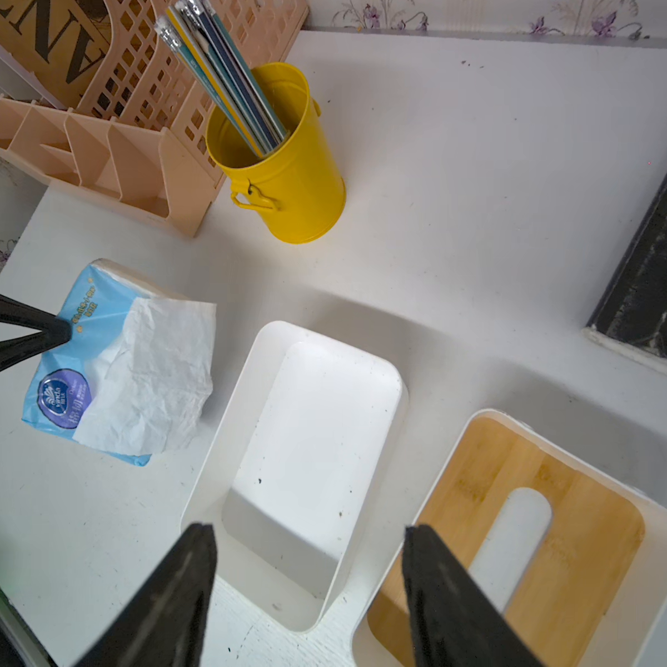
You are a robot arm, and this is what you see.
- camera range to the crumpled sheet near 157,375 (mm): 277
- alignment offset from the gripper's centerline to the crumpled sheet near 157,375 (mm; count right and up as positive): -109, -63
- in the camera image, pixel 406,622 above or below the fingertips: below
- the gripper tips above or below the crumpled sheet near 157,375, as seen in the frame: below
